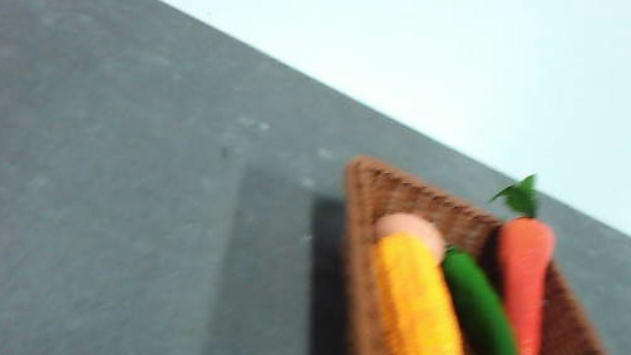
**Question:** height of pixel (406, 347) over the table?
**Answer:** 4.0 cm

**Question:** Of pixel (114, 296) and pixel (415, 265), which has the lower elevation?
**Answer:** Pixel (114, 296)

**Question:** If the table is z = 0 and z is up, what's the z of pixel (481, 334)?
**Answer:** 2.4 cm

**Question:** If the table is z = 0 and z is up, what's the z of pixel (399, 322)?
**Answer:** 4.2 cm

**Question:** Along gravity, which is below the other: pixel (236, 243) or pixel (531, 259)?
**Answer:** Pixel (236, 243)

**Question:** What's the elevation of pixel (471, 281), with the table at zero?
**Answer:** 3.9 cm

